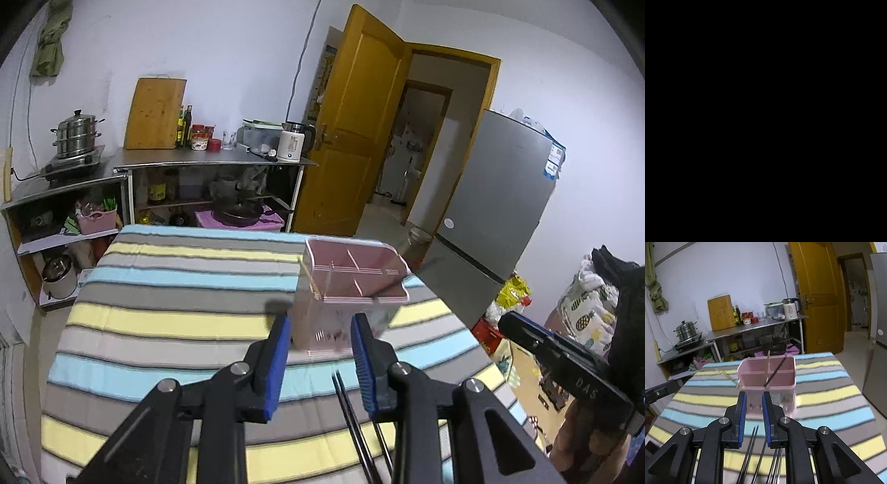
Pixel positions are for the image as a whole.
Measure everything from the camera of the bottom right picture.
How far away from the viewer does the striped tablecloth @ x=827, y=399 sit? 0.36m
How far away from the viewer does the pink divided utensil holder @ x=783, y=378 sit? 0.33m
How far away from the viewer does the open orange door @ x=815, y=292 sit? 1.42m
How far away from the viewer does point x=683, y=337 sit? 1.22m
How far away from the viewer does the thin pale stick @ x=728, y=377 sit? 0.56m
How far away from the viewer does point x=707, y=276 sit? 1.29m
